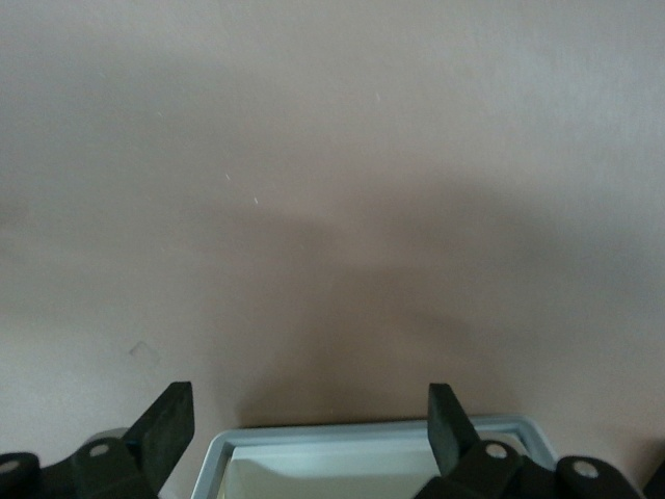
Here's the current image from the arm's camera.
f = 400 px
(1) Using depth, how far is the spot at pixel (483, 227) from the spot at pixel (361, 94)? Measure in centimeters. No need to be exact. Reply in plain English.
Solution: The distance of the spot at pixel (483, 227) from the spot at pixel (361, 94) is about 13 centimetres.
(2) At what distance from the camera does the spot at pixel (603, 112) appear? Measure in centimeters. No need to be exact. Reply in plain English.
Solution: The camera sees the spot at pixel (603, 112) at a depth of 26 centimetres.
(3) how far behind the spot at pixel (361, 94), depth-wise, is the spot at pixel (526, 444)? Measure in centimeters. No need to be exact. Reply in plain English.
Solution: The range offset of the spot at pixel (526, 444) beyond the spot at pixel (361, 94) is 7 centimetres.
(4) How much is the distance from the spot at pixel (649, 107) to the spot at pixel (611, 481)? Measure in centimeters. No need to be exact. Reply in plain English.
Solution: Between the spot at pixel (649, 107) and the spot at pixel (611, 481), the distance is 26 centimetres.
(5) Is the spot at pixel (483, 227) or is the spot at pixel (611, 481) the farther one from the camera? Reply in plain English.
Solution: Of the spot at pixel (483, 227) and the spot at pixel (611, 481), the more distant from the viewpoint is the spot at pixel (483, 227).
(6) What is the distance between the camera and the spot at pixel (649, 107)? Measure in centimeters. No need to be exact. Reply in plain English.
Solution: Looking through the camera, the spot at pixel (649, 107) is about 25 centimetres away.
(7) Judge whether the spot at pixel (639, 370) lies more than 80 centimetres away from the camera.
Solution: nope
